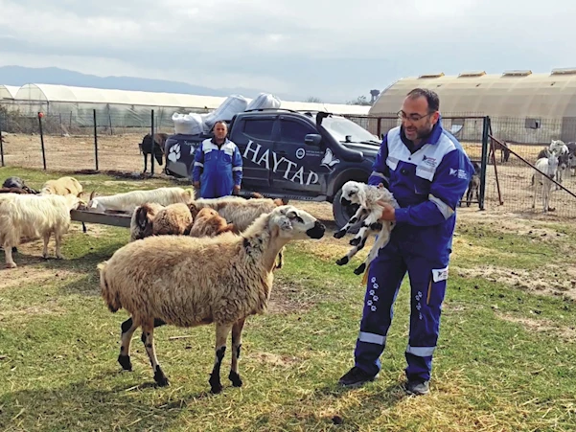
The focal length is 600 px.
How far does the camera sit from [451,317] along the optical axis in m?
6.50

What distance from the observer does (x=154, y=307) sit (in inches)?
185

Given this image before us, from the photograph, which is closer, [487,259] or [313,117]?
[487,259]

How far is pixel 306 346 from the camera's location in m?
5.69

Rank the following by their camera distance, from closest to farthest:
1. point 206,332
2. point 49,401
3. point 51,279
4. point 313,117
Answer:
point 49,401, point 206,332, point 51,279, point 313,117

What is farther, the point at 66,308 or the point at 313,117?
the point at 313,117

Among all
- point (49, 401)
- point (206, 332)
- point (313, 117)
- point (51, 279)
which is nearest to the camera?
point (49, 401)

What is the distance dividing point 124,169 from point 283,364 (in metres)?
19.3

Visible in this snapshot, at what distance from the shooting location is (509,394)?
464 cm

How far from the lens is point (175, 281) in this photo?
4687 millimetres

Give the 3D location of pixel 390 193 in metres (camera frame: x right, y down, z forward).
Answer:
(0.76, -0.16, 4.46)

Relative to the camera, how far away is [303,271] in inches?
329

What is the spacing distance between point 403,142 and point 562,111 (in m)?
38.8

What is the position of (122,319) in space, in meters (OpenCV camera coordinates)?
(-1.73, 1.08, 6.41)

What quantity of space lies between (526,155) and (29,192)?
23357 mm

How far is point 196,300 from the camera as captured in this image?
468 centimetres

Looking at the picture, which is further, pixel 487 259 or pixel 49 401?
pixel 487 259

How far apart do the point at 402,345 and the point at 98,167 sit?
19.5 m

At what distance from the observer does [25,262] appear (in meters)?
9.12

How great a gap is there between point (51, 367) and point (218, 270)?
1737 millimetres

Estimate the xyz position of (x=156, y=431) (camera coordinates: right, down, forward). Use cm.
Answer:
(-89, 146, 415)

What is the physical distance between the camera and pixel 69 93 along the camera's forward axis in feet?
161

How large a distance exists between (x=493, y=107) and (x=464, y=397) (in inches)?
1613
